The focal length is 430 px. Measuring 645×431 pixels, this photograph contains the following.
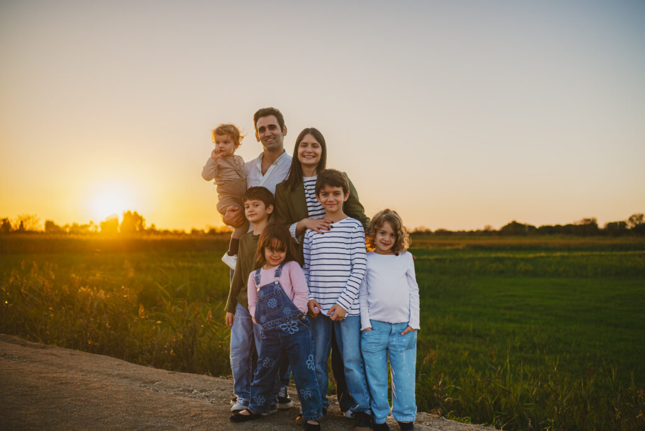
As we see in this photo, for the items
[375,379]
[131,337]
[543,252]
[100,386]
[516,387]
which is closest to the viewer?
[375,379]

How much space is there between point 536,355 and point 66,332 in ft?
30.5

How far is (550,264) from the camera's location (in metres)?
28.9

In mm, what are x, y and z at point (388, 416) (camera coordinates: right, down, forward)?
(579, 1769, 3820)

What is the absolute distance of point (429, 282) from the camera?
23.1 metres

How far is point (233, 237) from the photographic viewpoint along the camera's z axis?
4074mm

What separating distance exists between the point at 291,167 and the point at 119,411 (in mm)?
2350

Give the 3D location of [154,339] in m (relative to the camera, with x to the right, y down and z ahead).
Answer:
(-2.32, 1.70, 5.99)

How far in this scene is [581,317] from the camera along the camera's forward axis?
14.7 metres

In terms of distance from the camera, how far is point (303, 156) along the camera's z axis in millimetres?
3586

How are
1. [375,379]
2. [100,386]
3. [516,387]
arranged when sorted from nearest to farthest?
[375,379] < [100,386] < [516,387]

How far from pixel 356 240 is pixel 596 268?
91.5 feet

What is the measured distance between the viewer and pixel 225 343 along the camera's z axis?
602 cm

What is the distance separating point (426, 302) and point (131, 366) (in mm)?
14337

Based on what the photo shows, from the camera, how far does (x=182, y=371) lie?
5773mm

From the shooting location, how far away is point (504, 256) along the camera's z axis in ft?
124

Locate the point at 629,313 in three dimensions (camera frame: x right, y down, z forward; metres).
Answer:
(10.27, 3.29, 14.52)

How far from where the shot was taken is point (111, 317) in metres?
6.57

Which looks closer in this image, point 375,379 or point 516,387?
point 375,379

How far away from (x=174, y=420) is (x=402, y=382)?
1735 mm

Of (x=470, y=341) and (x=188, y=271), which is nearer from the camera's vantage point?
(x=470, y=341)

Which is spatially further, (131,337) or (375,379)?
(131,337)

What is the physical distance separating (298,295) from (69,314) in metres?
5.22
